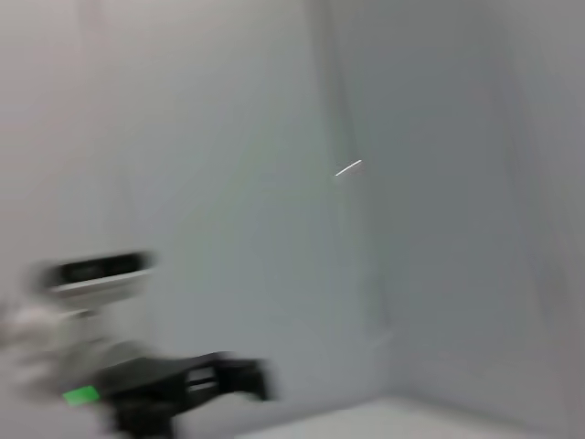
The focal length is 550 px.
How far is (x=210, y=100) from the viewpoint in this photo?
927mm

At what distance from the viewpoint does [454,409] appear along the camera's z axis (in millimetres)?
817

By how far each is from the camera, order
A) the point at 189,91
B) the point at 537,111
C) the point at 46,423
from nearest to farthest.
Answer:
the point at 537,111, the point at 46,423, the point at 189,91

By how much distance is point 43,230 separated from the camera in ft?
2.677

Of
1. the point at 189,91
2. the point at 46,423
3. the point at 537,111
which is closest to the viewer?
the point at 537,111

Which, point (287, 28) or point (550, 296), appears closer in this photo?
point (550, 296)

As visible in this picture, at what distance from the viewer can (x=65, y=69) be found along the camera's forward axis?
849 mm

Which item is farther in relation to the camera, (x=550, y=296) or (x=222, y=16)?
(x=222, y=16)

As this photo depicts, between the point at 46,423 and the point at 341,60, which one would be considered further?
the point at 341,60

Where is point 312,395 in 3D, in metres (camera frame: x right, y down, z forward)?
(0.023, 0.292, 0.930)

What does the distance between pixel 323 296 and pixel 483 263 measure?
29.9 centimetres

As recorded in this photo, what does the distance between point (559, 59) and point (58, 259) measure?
0.710 m

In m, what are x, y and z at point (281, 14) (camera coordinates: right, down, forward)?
(-0.029, -0.368, 0.992)

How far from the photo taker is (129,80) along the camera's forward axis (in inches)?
34.66

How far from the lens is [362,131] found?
1000 millimetres

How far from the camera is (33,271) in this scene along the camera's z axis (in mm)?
807

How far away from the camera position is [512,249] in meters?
0.705

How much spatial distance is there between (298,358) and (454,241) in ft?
1.074

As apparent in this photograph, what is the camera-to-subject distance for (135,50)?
2.916 feet

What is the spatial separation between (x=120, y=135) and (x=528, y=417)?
0.707 metres

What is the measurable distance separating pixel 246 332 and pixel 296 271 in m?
0.133

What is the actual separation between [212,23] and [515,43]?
50.9 centimetres

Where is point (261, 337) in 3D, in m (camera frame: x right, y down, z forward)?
(-0.061, 0.192, 0.917)
